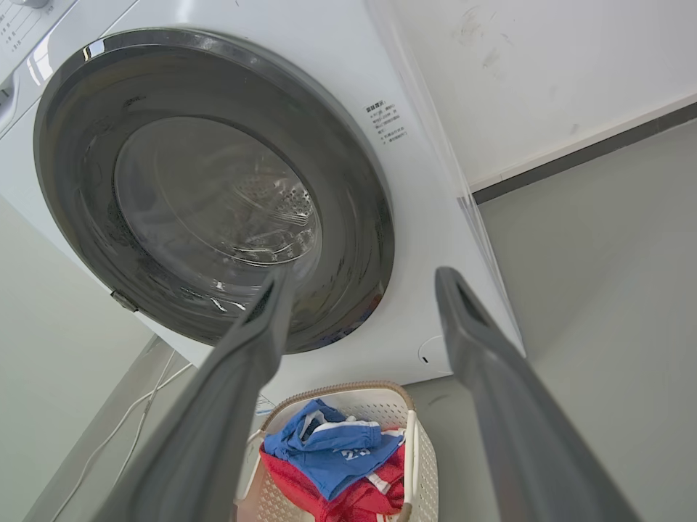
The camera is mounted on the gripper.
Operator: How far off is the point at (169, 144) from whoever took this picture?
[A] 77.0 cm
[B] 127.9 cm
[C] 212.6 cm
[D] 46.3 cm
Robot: D
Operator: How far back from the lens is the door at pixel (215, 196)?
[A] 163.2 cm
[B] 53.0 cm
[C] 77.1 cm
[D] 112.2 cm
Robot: B
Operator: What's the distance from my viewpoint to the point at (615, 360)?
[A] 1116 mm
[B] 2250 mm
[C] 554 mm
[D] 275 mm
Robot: C
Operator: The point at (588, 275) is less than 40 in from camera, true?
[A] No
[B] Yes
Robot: B
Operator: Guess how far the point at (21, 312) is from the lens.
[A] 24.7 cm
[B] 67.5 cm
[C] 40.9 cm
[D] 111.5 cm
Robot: D
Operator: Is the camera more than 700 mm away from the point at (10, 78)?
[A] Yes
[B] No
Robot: B
